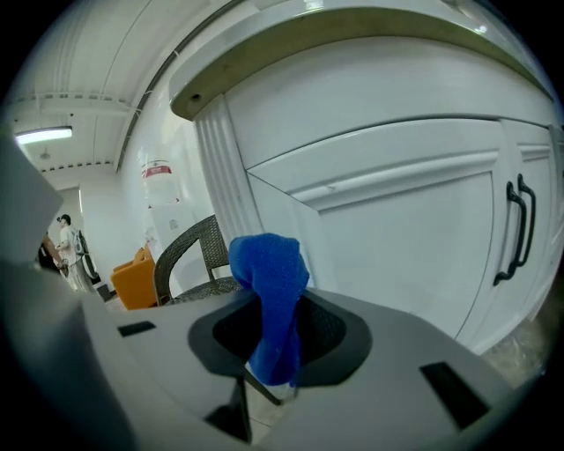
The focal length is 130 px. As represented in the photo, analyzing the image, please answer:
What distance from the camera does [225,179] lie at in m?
0.120

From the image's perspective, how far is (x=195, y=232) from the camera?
643 millimetres

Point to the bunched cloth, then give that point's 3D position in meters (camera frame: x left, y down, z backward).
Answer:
(270, 283), at (0.008, 0.040, -0.082)

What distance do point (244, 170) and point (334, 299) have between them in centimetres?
12.2

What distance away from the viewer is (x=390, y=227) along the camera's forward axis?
0.088 m

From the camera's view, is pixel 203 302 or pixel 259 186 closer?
pixel 203 302

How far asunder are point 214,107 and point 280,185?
0.113 metres

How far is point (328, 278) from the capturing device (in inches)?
4.46

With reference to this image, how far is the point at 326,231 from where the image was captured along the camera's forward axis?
10.4cm

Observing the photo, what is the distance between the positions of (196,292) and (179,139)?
1171mm

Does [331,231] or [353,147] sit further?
[331,231]

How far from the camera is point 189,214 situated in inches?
33.20

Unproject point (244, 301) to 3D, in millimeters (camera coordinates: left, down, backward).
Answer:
(23, 48, -72)

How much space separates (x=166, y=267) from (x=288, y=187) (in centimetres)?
72.2

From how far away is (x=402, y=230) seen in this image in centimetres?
8.5

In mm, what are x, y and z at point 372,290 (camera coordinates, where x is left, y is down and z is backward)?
(-84, 65, -103)

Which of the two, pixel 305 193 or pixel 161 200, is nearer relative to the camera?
pixel 305 193

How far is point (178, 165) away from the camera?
866mm
